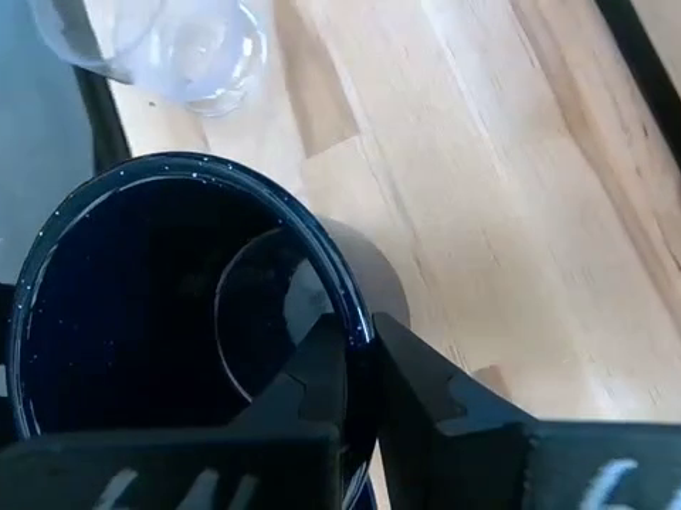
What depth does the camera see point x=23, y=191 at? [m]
1.403
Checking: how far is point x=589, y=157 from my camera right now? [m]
0.200
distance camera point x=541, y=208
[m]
0.205
